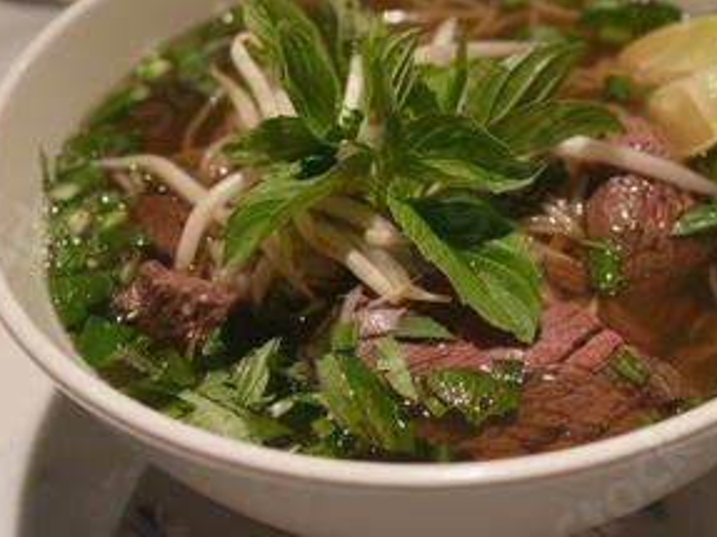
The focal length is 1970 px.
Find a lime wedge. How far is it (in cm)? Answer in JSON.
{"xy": [705, 78], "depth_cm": 50.5}
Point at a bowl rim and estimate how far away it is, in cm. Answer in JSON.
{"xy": [460, 470], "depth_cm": 36.9}
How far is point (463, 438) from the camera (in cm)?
41.6
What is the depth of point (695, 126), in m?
0.501
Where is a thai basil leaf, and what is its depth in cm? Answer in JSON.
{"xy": [475, 258], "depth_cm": 42.1}
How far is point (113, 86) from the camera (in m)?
0.509
